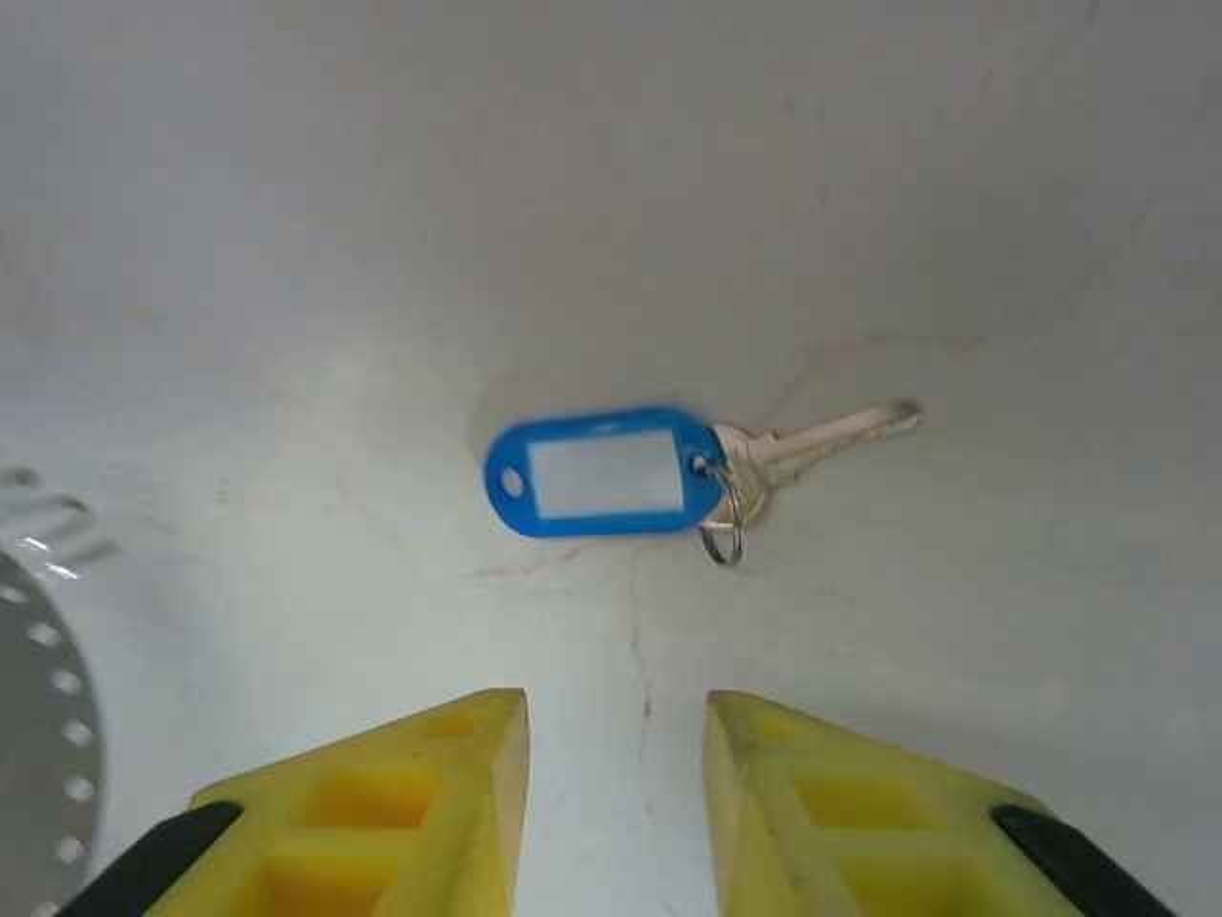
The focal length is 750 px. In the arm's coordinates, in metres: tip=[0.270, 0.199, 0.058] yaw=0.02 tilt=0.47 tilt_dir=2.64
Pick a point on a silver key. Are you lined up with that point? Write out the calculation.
Silver key: pixel (821, 438)
Going straight down, the gripper lands at: (720, 588)
Error right in the image ~ 0.016 m
Error up in the image ~ 0.030 m
Image right, in the arm's axes = (cos(yaw), sin(yaw)) = (cos(0.02), sin(0.02)) = (1.000, 0.020)
Image up, in the arm's axes = (-sin(yaw), cos(yaw)) = (-0.020, 1.000)
Move = error right * image right + error up * image up = 0.016 * (1.000, 0.020) + 0.030 * (-0.020, 1.000) = (0.015, 0.030) m
New position = tip + move = (0.270, 0.199) + (0.015, 0.030) = (0.285, 0.229) m
Distance to move = sqrt(0.015**2 + 0.030**2) = 0.034 m
Lined up (within 0.02 m)? 0.034 >= 0.02, so no
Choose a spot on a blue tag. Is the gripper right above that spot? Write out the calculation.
Blue tag: pixel (604, 469)
Going straight down, the gripper lands at: (720, 588)
Error right in the image ~ -0.023 m
Error up in the image ~ 0.020 m
Image right, in the arm's axes = (cos(yaw), sin(yaw)) = (cos(0.02), sin(0.02)) = (1.000, 0.020)
Image up, in the arm's axes = (-sin(yaw), cos(yaw)) = (-0.020, 1.000)
Move = error right * image right + error up * image up = -0.023 * (1.000, 0.020) + 0.020 * (-0.020, 1.000) = (-0.023, 0.020) m
New position = tip + move = (0.270, 0.199) + (-0.023, 0.020) = (0.247, 0.219) m
Distance to move = sqrt((-0.023)**2 + 0.020**2) = 0.030 m
Lined up (within 0.02 m)? 0.030 >= 0.02, so no
